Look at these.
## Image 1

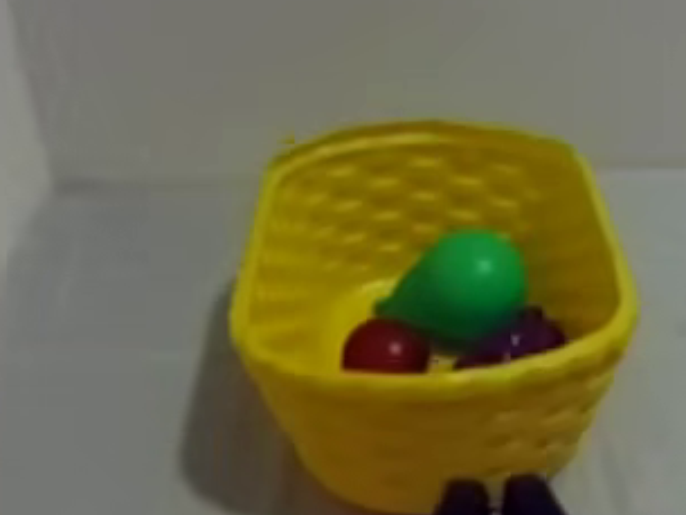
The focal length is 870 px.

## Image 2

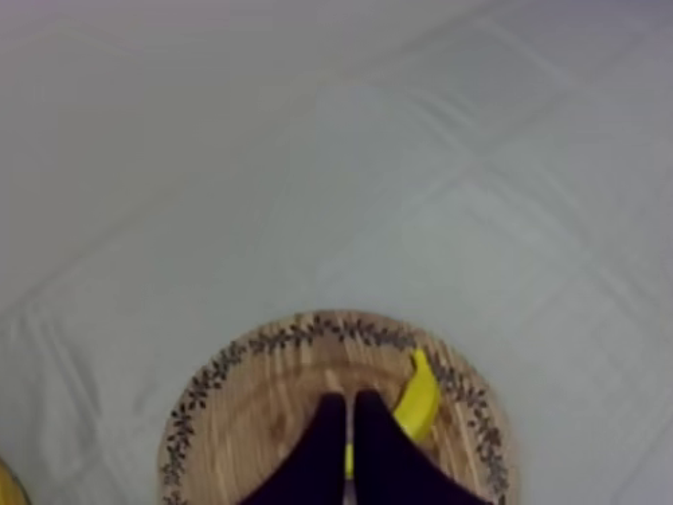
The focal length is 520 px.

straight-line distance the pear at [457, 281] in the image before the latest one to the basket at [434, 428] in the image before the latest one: 14.2 cm
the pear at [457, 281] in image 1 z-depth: 48.1 cm
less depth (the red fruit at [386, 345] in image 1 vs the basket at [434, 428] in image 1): the basket
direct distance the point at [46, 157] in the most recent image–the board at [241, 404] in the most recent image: 30.4 cm
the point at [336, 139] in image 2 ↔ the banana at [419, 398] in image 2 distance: 34.3 cm
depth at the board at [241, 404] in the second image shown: 47.9 cm
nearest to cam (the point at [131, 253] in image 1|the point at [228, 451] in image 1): the point at [228, 451] in image 1
